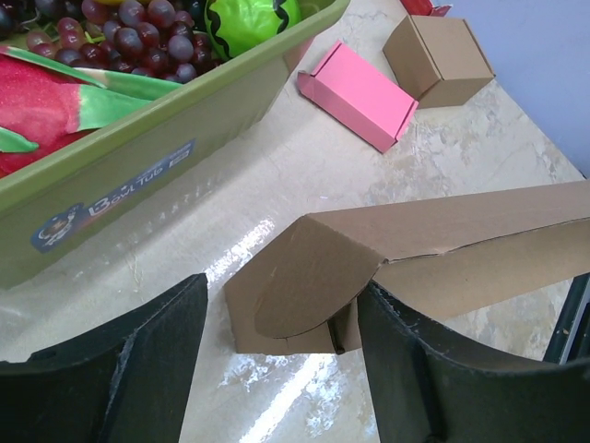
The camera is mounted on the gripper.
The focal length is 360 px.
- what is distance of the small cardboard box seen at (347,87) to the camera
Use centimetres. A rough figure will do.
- The small cardboard box seen at (347,87) sits 42 centimetres from the camera.
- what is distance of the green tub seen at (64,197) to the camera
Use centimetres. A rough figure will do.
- The green tub seen at (64,197) sits 18 centimetres from the camera.
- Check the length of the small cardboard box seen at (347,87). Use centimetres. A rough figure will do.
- Along its longest axis, the small cardboard box seen at (347,87) measures 13 centimetres.
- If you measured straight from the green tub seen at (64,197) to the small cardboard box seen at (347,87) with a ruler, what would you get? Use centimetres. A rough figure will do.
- The distance from the green tub seen at (64,197) to the small cardboard box seen at (347,87) is 33 centimetres.
